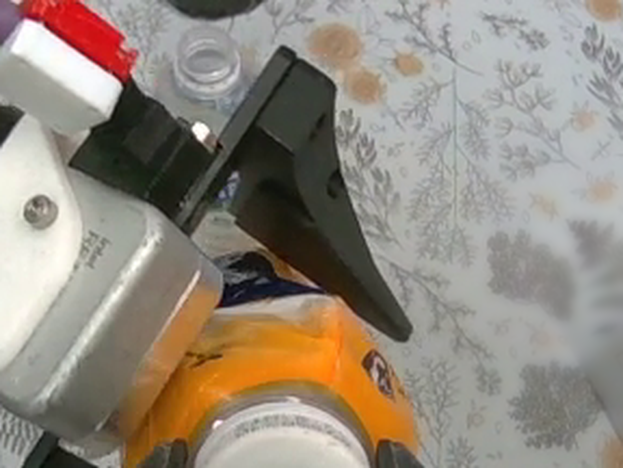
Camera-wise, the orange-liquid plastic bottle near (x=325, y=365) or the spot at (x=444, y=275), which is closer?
The orange-liquid plastic bottle near (x=325, y=365)

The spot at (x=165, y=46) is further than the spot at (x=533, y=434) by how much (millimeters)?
113 millimetres

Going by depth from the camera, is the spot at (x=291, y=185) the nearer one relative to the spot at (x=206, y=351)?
No

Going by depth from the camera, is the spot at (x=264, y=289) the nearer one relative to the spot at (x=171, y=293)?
No

